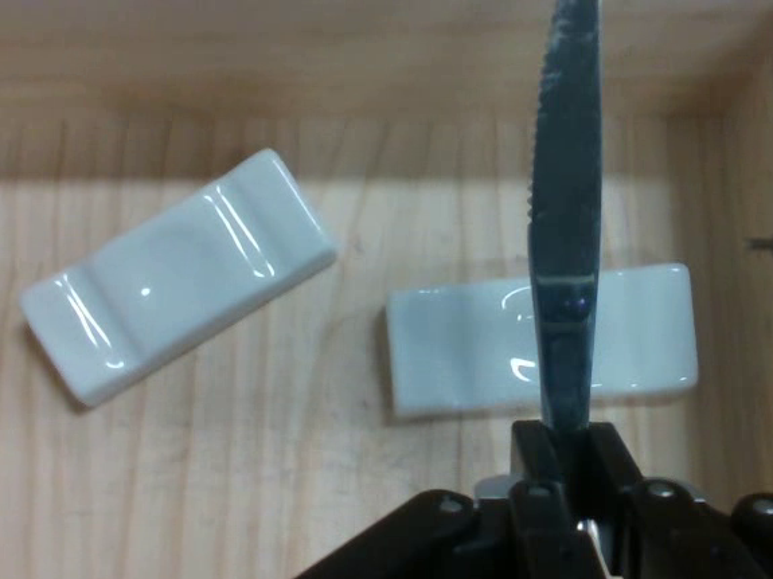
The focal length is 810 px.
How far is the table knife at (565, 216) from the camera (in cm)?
16.0
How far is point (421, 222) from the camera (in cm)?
32.0
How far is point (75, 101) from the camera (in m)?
0.319
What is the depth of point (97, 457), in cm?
29.8
